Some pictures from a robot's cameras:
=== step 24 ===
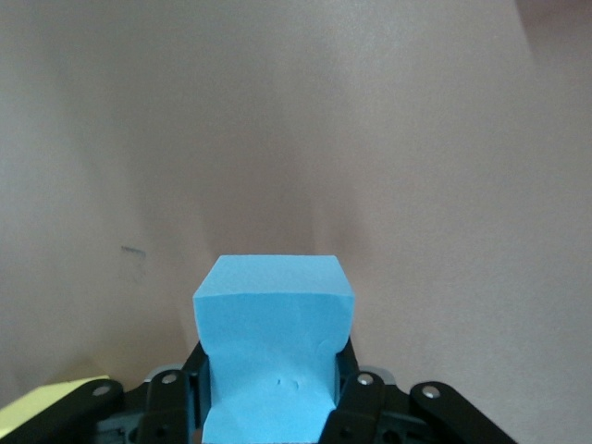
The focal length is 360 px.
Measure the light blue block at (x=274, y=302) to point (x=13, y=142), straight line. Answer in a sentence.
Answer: The distance separating the light blue block at (x=274, y=302) and point (x=13, y=142) is roughly 10.4 inches.
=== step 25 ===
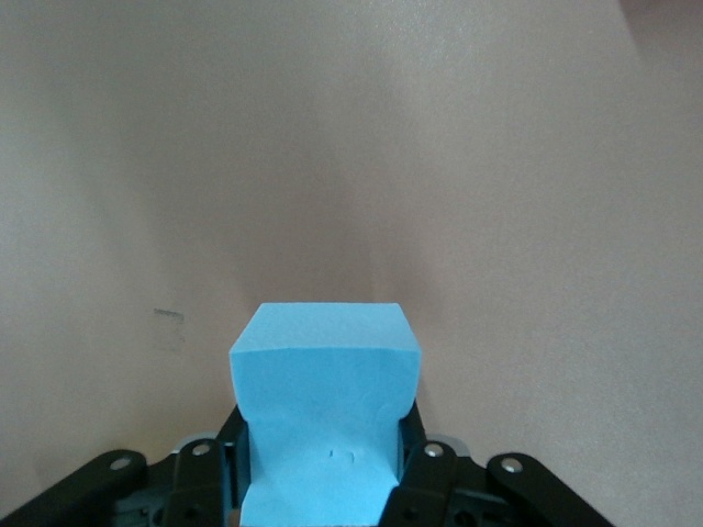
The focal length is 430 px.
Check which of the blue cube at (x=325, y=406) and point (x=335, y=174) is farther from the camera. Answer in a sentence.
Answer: Out of the blue cube at (x=325, y=406) and point (x=335, y=174), the one further from the camera is point (x=335, y=174).
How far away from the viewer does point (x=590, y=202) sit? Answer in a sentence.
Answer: Point (x=590, y=202) sits 8.1 inches from the camera.
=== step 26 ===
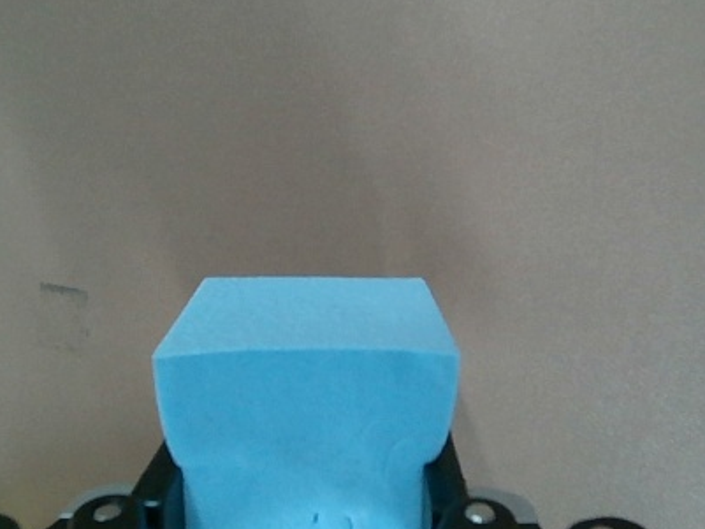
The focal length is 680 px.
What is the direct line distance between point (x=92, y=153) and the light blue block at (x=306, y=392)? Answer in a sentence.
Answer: The distance from point (x=92, y=153) to the light blue block at (x=306, y=392) is 6.2 inches.
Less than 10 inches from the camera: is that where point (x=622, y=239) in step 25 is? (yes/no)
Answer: yes
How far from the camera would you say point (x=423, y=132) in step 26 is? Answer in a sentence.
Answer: Along the camera's viewing axis, point (x=423, y=132) in step 26 is 8.6 inches out.
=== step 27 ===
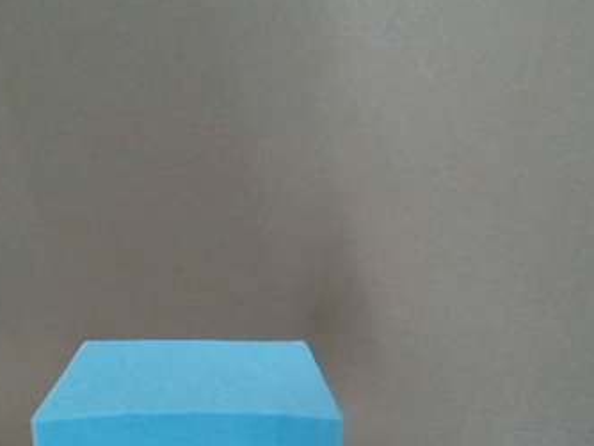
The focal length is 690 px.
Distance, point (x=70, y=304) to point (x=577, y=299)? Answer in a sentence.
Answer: distance from point (x=70, y=304) to point (x=577, y=299) is roughly 6.6 inches
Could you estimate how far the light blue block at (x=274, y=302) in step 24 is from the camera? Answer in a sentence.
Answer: From the lens, the light blue block at (x=274, y=302) in step 24 is about 5.0 inches away.
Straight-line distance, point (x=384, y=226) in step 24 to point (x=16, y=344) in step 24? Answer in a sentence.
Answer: The real-world distance between point (x=384, y=226) in step 24 and point (x=16, y=344) in step 24 is approximately 11.6 inches.
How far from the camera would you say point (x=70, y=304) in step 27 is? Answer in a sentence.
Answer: The scene depth at point (x=70, y=304) in step 27 is 9.3 inches.
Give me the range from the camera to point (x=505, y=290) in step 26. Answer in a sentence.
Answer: The distance from the camera to point (x=505, y=290) in step 26 comes out to 8.7 inches.
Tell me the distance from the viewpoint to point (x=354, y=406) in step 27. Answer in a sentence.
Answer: Point (x=354, y=406) in step 27 has a depth from the camera of 8.9 inches.
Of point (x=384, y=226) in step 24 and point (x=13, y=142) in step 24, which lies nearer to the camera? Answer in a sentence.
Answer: Point (x=384, y=226) in step 24 and point (x=13, y=142) in step 24 differ in depth, and the closer of them is point (x=384, y=226) in step 24.
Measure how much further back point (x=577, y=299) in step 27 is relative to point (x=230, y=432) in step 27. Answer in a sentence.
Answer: The additional distance from the camera to point (x=577, y=299) in step 27, beyond point (x=230, y=432) in step 27, is 3.8 inches.
